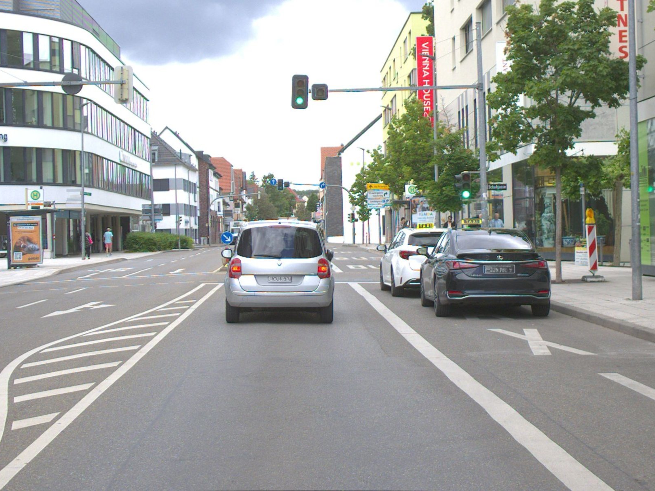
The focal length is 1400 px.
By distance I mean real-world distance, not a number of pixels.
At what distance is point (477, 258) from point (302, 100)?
21.3 m

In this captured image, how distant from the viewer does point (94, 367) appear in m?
14.2

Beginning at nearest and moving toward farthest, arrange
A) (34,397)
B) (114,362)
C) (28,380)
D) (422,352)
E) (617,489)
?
1. (617,489)
2. (34,397)
3. (28,380)
4. (114,362)
5. (422,352)

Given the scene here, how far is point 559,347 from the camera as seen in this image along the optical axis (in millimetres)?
17313

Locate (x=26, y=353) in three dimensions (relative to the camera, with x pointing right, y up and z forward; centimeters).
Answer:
(-353, -126, 1640)

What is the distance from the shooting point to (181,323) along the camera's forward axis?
20767mm

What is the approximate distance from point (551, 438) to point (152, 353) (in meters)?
6.95

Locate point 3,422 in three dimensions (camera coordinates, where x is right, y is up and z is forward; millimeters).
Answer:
(-2392, -1296, 10311)

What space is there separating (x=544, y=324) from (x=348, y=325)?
300 cm

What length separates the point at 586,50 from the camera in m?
30.6

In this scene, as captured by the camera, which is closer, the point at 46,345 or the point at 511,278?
the point at 46,345

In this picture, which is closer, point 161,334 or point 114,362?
point 114,362

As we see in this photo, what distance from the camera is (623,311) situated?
22.1 metres

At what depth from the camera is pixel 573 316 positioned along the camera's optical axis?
23187mm

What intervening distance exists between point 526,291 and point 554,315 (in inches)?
49.1

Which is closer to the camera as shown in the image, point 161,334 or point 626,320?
point 161,334

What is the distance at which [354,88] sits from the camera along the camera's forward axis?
43.2m

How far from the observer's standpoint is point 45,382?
12937mm

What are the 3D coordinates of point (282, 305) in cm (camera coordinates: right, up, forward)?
(-66, -88, 2051)

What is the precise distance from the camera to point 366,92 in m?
43.3

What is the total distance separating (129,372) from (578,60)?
19.0 metres

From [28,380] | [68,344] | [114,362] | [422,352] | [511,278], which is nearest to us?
[28,380]

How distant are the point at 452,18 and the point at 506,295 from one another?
57.8 m
